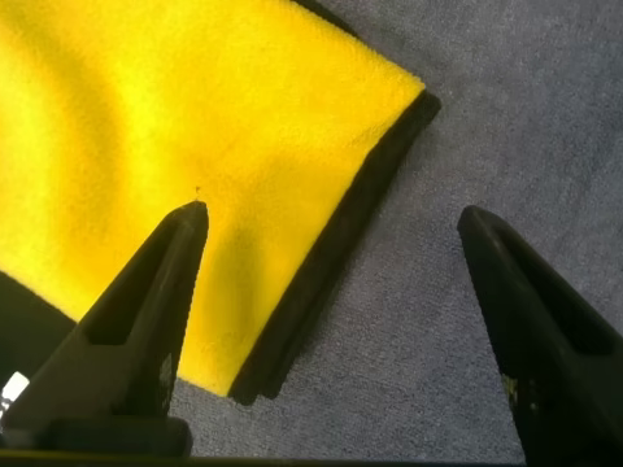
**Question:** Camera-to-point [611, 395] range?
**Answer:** Approx. 7.0cm

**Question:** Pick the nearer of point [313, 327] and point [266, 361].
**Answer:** Point [266, 361]

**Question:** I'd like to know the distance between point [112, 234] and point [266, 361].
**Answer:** Approx. 7.2cm

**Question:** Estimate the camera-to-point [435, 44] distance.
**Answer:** Approx. 16.4cm

